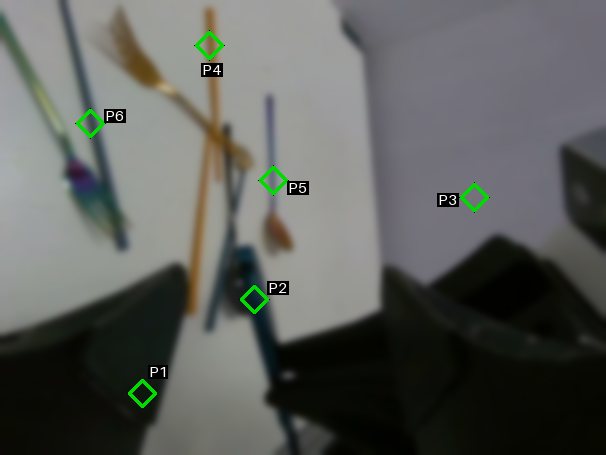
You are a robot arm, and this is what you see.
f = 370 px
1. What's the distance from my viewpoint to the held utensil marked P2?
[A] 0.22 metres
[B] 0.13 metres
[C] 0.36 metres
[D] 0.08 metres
B
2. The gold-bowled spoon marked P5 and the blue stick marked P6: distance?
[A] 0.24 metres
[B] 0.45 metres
A
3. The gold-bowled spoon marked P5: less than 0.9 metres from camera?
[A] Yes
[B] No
A
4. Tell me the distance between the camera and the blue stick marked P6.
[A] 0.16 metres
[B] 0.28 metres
B
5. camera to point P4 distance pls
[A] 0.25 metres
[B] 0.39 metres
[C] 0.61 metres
B
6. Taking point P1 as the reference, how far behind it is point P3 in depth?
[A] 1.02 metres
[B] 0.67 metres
B
